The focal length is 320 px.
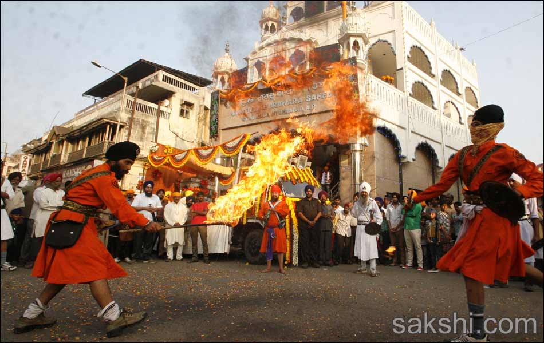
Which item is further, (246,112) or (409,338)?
(246,112)

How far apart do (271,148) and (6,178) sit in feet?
21.0

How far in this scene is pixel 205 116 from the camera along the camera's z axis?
84.9 feet

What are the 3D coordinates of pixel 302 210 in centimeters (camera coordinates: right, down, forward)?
(77, 100, 824)

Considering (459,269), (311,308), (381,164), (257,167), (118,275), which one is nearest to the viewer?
(459,269)

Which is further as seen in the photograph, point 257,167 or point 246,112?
point 246,112

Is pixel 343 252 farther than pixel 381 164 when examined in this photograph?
No

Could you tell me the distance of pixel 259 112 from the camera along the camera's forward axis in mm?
19250

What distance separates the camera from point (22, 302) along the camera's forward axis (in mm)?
4223

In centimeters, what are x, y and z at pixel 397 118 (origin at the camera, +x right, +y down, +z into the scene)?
(693, -293, 1791)

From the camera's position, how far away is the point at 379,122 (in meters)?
16.7

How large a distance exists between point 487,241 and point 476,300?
50 centimetres

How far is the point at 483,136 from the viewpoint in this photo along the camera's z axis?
299 cm

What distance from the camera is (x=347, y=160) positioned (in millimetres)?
16281

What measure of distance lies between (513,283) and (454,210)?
284 centimetres

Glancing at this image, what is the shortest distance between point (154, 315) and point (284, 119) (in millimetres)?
15222

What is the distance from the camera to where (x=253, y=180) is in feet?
29.5

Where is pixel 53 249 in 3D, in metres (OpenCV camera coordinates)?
(-2.14, 0.77, 3.18)

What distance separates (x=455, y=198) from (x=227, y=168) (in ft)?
58.3

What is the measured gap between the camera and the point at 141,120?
76.8 ft

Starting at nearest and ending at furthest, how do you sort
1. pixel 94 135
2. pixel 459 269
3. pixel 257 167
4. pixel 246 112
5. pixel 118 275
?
pixel 459 269 < pixel 118 275 < pixel 257 167 < pixel 246 112 < pixel 94 135

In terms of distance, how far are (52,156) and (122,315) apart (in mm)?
31903

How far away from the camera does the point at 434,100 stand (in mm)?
22641
